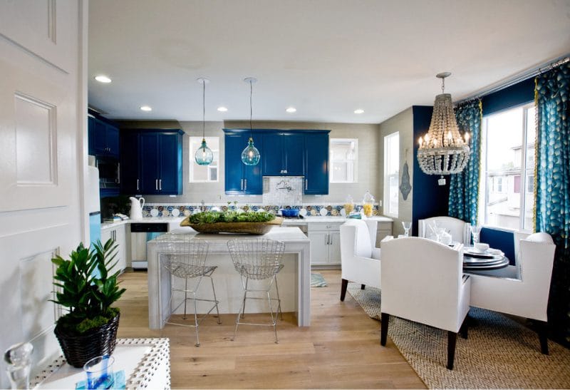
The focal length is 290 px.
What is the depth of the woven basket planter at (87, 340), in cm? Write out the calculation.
Opposite edges: (54, 332), (119, 321)
True size ≈ 28.5 cm
Apparent size = √((119 − 54)² + (332 − 321)²) = 66 px
Depth = focal length × true size ÷ apparent size = 290 × 28.5 ÷ 66 = 125.2 cm
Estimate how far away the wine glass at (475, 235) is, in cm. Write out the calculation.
Opposite edges: (474, 225), (474, 247)
True size ≈ 23.6 cm
Apparent size = 247 − 225 = 22 px
Depth = focal length × true size ÷ apparent size = 290 × 23.6 ÷ 22 = 311.1 cm
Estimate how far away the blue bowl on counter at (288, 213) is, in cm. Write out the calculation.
Opposite edges: (280, 212), (299, 212)
True size ≈ 33.1 cm
Apparent size = 299 − 280 = 19 px
Depth = focal length × true size ÷ apparent size = 290 × 33.1 ÷ 19 = 505.2 cm
